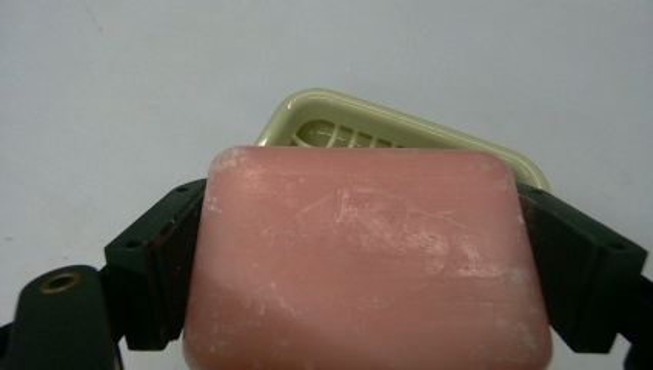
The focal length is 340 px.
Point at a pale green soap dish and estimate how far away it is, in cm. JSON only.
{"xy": [322, 117], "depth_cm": 16.3}
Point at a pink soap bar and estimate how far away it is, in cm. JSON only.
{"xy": [364, 270], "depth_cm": 6.7}
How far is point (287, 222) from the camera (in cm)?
7.1
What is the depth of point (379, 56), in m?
0.206
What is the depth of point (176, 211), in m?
0.075
